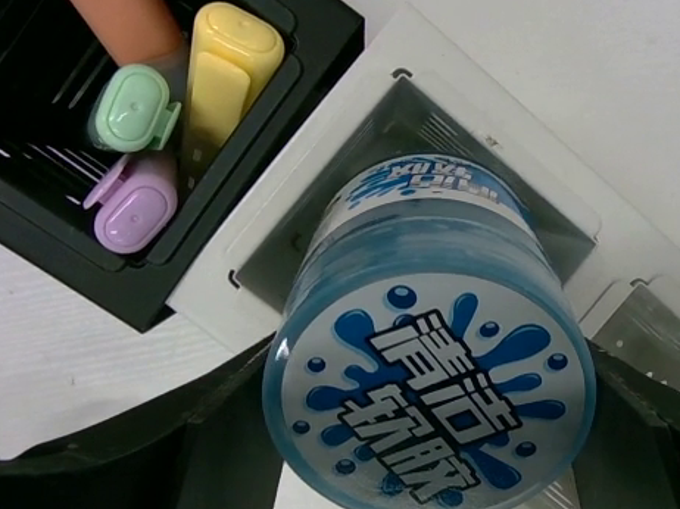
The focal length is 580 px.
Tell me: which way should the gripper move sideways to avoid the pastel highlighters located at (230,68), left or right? right
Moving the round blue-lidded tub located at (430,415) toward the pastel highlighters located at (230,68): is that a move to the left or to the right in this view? left
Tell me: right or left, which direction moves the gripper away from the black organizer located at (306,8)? right
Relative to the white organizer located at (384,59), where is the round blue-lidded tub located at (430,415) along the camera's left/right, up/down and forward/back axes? right 1.2cm; down 8.4cm; back 4.8cm
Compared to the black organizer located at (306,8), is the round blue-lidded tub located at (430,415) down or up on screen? down
